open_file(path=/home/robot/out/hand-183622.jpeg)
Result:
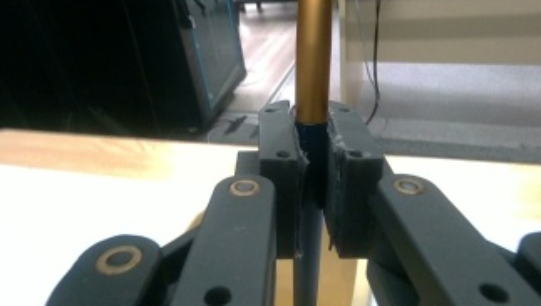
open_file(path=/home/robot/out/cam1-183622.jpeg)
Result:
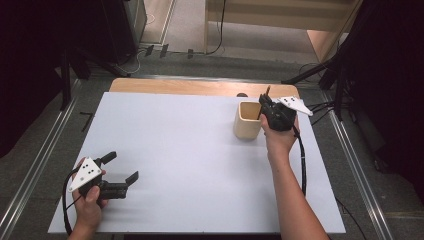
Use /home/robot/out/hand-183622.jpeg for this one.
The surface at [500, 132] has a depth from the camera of 147 centimetres.
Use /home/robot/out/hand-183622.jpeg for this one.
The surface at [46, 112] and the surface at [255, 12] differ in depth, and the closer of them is the surface at [46, 112].
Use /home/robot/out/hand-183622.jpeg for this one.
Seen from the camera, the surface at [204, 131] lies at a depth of 164 centimetres.
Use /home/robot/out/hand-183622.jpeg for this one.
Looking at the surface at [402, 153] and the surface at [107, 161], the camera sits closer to the surface at [107, 161].
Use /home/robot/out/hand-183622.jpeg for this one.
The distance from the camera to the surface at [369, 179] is 8 centimetres.
